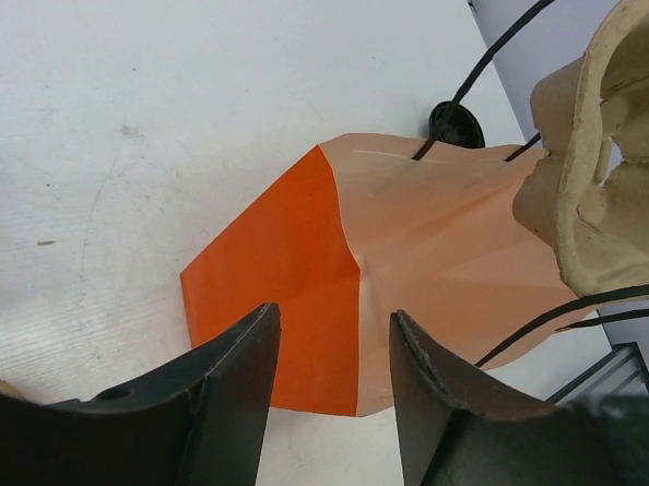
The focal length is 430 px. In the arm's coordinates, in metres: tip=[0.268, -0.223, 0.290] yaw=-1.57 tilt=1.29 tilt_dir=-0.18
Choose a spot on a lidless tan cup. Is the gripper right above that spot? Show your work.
Lidless tan cup: at (620, 228)
Spot straight below the gripper: (185, 378)
Gap right in the picture ≈ 0.122 m
Gap up in the picture ≈ 0.047 m
Picture right, in the arm's axes = (cos(yaw), sin(yaw)) = (cos(-1.57), sin(-1.57)) = (0.001, -1.000)
Picture up, in the arm's axes = (-sin(yaw), cos(yaw)) = (1.000, 0.001)
Move = gap right × picture right + gap up × picture up = 0.122 × (0.001, -1.000) + 0.047 × (1.000, 0.001) = (0.047, -0.122) m
Goal = tip + move = (0.268, -0.223) + (0.047, -0.122) = (0.315, -0.345) m
Distance to move = √(0.047² + (-0.122)²) = 0.131 m
Lined up (within 0.02 m)? 0.131 ≥ 0.02, so no
